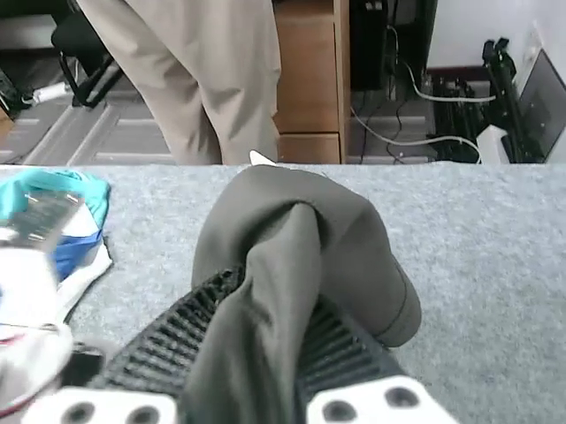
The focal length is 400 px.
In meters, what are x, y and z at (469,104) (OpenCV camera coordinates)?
(0.606, -0.322, 1.277)

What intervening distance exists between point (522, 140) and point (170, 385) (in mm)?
1136

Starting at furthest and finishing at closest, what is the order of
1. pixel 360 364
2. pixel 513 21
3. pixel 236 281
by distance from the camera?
pixel 513 21 > pixel 236 281 > pixel 360 364

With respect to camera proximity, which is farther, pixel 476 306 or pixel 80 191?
pixel 80 191

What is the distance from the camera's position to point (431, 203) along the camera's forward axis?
0.456 metres

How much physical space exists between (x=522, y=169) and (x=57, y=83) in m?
2.034

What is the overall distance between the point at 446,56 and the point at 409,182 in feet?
3.309

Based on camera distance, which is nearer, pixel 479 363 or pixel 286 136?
pixel 479 363

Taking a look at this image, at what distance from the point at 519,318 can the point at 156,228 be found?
1.367ft

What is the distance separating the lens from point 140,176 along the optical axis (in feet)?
1.928

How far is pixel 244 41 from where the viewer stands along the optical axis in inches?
28.24

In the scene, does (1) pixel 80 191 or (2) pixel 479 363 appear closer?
(2) pixel 479 363

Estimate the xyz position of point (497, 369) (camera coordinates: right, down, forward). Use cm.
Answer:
(19.0, 14.1, 34.8)

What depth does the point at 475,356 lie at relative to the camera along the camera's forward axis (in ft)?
1.176

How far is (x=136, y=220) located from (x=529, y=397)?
470mm

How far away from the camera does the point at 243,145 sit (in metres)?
0.876

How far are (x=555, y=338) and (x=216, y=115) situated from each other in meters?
0.682

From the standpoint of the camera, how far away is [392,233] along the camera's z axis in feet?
1.461

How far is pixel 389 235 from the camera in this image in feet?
1.458

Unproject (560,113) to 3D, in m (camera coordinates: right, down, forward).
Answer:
(0.631, -0.208, 0.897)

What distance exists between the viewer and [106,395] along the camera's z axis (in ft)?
0.252

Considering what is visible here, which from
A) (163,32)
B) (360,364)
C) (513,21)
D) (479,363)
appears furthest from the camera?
(513,21)

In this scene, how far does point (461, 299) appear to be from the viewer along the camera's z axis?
0.389 metres
